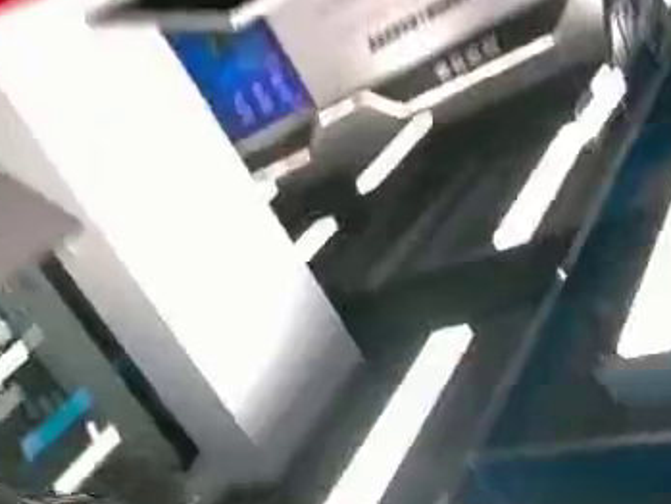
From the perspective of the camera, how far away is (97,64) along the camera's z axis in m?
4.010

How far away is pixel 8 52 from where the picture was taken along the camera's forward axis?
3682 millimetres

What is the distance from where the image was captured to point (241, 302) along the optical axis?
428.3 cm

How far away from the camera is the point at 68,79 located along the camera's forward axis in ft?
12.728

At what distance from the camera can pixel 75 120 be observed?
3.848 m

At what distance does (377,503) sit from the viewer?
3052 millimetres

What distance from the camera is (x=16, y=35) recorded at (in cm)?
373.4

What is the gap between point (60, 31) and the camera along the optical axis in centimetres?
390.8
